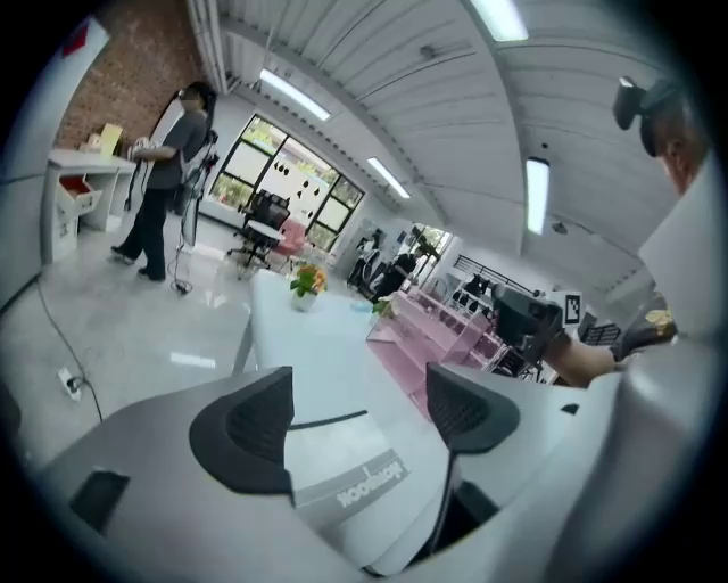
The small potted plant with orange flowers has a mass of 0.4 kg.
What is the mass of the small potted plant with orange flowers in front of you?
0.4 kg
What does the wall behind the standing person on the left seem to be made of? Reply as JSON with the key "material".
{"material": "brick"}
Estimate the camera's range to the spot at pixel (240, 268). Roughly is fine. Tell me briefly.
About 7 ft.
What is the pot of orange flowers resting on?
The pot of orange flowers is on the white table.
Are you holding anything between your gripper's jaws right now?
No, your gripper's jaws are open and not holding anything.
How far is the spot at pixel (258, 259) from where the picture was taken? Roughly is fine. Tell me briefly.
Approximately 8 ft.
